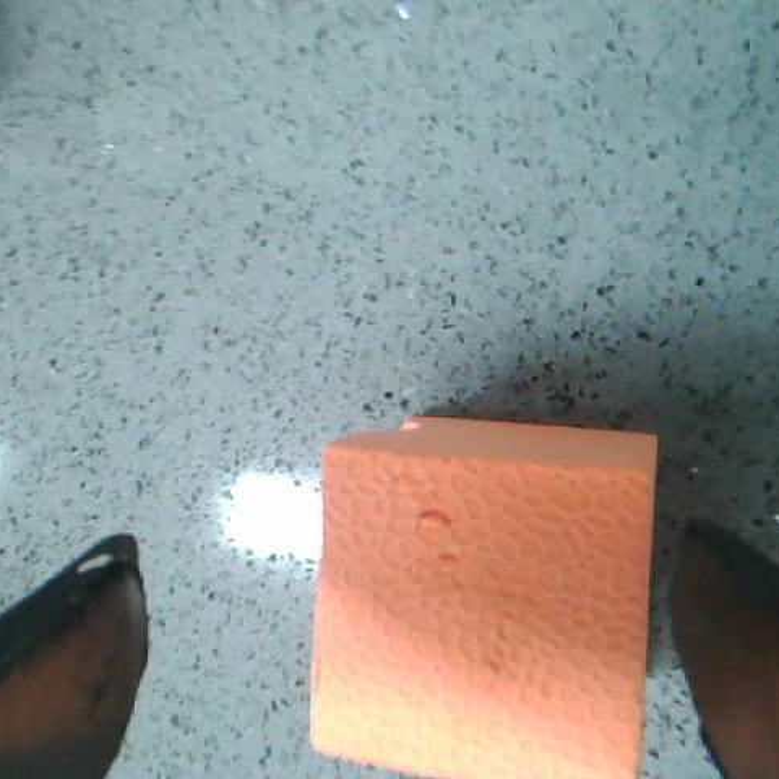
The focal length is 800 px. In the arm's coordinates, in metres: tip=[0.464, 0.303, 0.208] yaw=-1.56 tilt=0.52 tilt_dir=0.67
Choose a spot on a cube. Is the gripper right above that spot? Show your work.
Cube: at (486, 593)
Going straight down, the gripper lands at: (475, 556)
Error right in the picture ≈ 0.002 m
Error up in the picture ≈ -0.007 m
Picture right, in the arm's axes = (cos(yaw), sin(yaw)) = (cos(-1.56), sin(-1.56)) = (0.011, -1.000)
Picture up, in the arm's axes = (-sin(yaw), cos(yaw)) = (1.000, 0.011)
Move = error right · picture right + error up · picture up = 0.002 · (0.011, -1.000) + (-0.007) · (1.000, 0.011) = (-0.007, -0.002) m
Target = tip + move = (0.464, 0.303) + (-0.007, -0.002) = (0.457, 0.301) m
Distance to move = √((-0.007)² + (-0.002)²) = 0.007 m
Lined up (within 0.02 m)? 0.007 < 0.02, so yes
